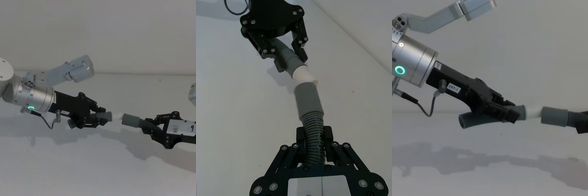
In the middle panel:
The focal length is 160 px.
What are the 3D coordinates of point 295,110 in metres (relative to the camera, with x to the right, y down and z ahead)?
(0.002, 0.023, 0.304)

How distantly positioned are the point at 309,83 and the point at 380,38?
15.89 inches

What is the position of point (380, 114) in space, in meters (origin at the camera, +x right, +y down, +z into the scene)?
(0.177, 0.034, 0.314)

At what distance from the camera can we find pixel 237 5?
1.662ft

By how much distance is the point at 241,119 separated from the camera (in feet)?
0.899

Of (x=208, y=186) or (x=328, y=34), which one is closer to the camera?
(x=208, y=186)

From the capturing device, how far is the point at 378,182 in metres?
0.094

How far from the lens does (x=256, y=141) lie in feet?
0.825

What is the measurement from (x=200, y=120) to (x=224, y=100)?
49 millimetres

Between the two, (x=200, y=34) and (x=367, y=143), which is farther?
(x=200, y=34)

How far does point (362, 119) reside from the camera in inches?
11.98

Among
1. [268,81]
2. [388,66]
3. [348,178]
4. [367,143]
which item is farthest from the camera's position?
[388,66]

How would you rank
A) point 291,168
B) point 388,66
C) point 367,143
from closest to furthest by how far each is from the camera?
1. point 291,168
2. point 367,143
3. point 388,66

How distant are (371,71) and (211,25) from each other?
0.433 metres

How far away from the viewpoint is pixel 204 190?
0.658 ft

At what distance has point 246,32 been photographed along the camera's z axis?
211mm

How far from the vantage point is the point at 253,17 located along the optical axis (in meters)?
0.207

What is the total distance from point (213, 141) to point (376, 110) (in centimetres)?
30.0

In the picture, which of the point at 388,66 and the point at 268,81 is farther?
the point at 388,66

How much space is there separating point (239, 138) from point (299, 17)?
198 mm

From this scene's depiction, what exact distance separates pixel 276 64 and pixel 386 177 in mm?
244

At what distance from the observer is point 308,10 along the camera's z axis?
580mm

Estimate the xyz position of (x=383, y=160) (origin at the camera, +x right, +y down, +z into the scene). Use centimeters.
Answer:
(15.2, 10.6, 25.8)
